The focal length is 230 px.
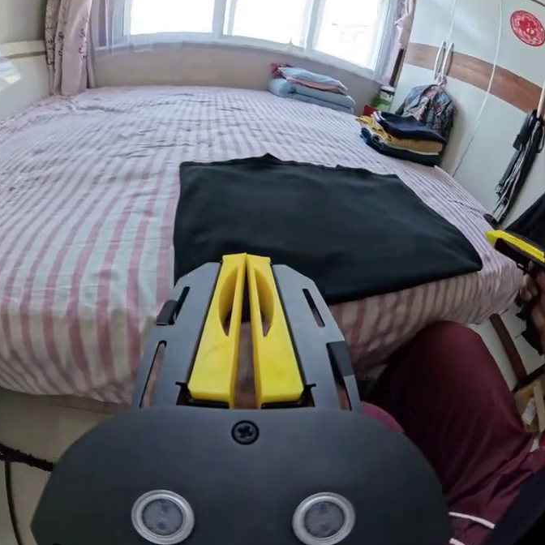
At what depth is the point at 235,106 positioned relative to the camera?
1.355 metres

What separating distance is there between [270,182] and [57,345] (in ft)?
2.098

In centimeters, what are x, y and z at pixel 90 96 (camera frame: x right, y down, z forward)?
(-173.7, -173.9, 133.2)

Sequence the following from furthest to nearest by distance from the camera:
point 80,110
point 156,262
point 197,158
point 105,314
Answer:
point 80,110 > point 197,158 > point 156,262 > point 105,314

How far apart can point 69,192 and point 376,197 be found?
968 millimetres

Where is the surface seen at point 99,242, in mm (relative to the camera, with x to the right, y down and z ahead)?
(-345, -57, 369)

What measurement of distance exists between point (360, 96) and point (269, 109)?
7.705ft

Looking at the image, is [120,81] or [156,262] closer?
[156,262]

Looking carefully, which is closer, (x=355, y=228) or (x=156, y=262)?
(x=156, y=262)

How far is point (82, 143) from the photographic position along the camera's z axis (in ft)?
2.161

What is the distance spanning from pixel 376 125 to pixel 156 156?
1359mm

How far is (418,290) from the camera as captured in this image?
0.484 meters

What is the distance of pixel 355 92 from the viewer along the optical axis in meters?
2.672

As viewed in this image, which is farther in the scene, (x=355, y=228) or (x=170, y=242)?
(x=355, y=228)

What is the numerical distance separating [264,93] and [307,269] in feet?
8.371

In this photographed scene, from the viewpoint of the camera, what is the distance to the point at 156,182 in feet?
1.851

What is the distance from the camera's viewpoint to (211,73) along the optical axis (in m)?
2.070

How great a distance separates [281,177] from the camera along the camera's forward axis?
653 mm

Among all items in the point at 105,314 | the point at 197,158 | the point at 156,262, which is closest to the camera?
the point at 105,314

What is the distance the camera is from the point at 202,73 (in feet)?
6.692

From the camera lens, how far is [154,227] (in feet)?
1.448

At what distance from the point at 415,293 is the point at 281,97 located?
241.0cm

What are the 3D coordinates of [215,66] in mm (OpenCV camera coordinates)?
(-608, -2512, 2029)
